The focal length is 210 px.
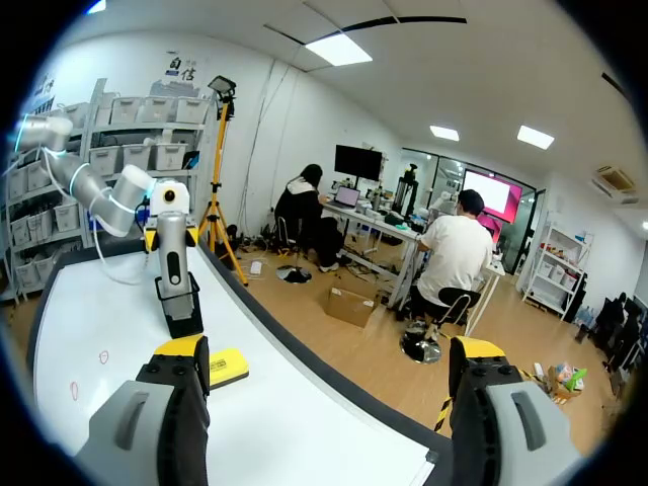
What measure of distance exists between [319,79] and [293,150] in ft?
4.515

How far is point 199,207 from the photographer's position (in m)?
2.093

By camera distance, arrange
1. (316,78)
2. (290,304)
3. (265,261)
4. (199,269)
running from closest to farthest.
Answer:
(199,269)
(290,304)
(265,261)
(316,78)

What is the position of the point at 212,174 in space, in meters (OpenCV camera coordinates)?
(-1.343, -0.838, 2.087)

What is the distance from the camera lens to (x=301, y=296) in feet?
6.289

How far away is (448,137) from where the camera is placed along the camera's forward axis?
3824mm

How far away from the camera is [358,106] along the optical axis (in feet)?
11.847

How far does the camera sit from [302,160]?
3.139 meters

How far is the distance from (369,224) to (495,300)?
255.9cm

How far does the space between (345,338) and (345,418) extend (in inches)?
52.87

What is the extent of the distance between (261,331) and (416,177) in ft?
19.098

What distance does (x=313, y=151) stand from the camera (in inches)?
127.36

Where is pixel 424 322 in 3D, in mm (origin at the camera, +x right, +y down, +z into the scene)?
(768, 601, 1524)

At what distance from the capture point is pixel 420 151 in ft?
16.447

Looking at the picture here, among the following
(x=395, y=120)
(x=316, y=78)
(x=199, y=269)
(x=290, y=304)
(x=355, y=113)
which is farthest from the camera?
(x=395, y=120)

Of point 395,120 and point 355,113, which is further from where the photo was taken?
point 395,120

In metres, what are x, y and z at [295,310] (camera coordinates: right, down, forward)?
(-0.284, 0.521, 1.712)

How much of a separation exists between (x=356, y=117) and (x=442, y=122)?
5.744 ft

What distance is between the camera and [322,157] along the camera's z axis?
11.272 ft

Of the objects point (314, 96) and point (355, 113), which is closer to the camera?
point (314, 96)

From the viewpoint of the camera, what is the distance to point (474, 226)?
1.139m

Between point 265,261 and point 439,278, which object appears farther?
point 265,261

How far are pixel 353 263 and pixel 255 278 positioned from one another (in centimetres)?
132.4
